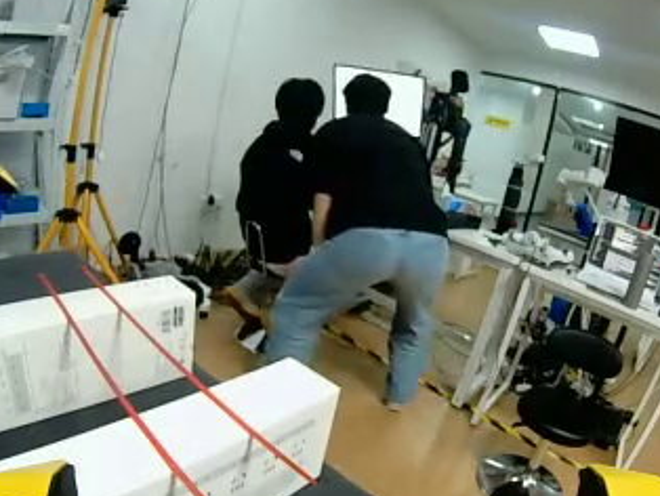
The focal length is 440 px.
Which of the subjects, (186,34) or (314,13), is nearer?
(186,34)

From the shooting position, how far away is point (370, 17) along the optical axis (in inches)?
144.52

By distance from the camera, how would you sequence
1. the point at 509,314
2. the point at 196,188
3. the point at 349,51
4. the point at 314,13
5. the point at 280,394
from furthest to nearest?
the point at 349,51
the point at 314,13
the point at 196,188
the point at 509,314
the point at 280,394

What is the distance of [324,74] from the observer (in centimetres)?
349.3

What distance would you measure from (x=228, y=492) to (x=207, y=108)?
2.79 meters

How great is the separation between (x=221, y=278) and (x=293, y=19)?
78.27 inches

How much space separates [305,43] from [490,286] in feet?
8.48

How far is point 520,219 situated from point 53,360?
5.22 metres

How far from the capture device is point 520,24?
12.484ft

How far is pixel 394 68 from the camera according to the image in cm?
418.1

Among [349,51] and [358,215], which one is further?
[349,51]

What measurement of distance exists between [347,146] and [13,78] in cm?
137.0

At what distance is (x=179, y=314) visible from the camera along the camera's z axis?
1.551ft

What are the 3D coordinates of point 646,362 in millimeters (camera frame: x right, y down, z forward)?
(2364, 804, 2608)

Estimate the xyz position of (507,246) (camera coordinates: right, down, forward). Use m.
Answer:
(0.733, -0.012, 1.733)

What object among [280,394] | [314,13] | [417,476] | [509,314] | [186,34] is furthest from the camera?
[314,13]

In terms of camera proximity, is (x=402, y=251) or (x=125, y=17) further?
(x=125, y=17)

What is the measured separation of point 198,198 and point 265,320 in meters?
1.16

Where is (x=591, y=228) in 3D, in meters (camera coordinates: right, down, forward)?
(2.001, -0.185, 2.977)

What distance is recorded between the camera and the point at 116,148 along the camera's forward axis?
2323 millimetres

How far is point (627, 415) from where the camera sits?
1.89 meters

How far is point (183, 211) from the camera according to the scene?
9.335 feet

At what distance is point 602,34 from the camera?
3.16 metres
